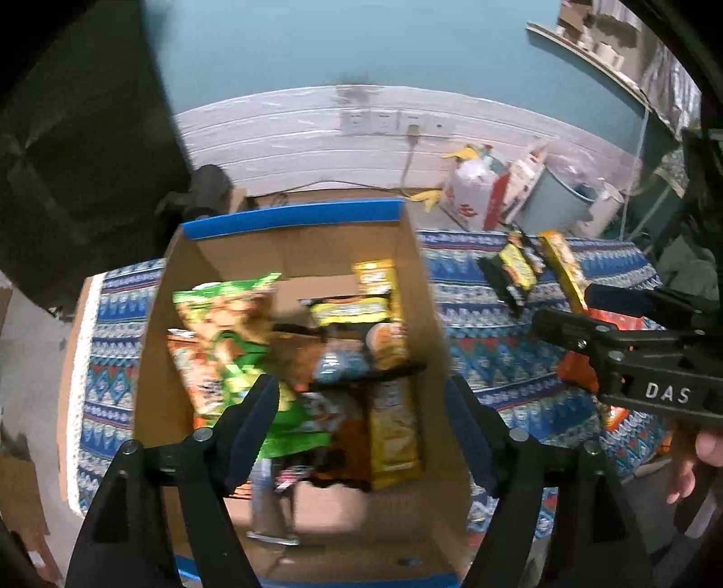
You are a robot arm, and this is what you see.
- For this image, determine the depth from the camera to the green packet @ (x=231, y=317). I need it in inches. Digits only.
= 6.4
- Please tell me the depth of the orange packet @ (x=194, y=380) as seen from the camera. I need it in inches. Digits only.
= 7.5
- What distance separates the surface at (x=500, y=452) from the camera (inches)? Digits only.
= 2.6
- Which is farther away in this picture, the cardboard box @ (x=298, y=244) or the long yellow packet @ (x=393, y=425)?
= cardboard box
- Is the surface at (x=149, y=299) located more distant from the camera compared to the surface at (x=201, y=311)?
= Yes.
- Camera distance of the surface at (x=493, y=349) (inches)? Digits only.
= 11.3
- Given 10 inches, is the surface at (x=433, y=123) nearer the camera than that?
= No.
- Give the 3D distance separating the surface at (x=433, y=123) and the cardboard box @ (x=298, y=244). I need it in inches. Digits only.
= 27.9
